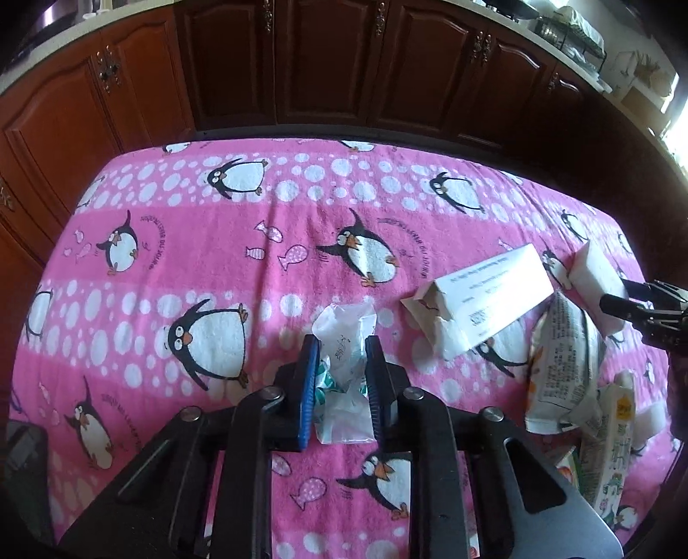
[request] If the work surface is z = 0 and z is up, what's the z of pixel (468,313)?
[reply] It's 1.9 cm up.
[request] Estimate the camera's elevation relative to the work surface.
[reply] It's 14.2 cm up.
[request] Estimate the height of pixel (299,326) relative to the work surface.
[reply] Its height is 0.0 cm.
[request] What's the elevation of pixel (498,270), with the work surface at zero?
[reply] It's 2.0 cm up.
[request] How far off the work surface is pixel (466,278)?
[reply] It's 2.0 cm up.
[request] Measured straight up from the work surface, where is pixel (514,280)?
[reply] It's 1.9 cm up.
